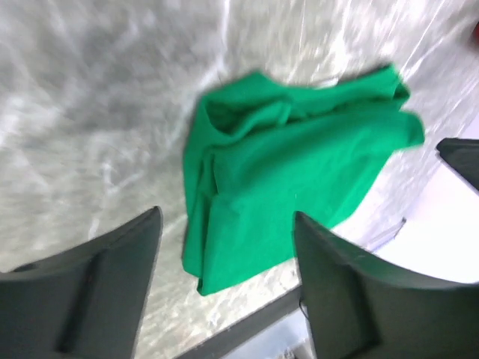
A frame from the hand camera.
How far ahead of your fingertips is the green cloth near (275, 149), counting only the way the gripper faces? 7.4 cm
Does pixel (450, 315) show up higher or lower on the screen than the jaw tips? Lower
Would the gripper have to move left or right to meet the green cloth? Right
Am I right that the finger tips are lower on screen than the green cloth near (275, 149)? Yes
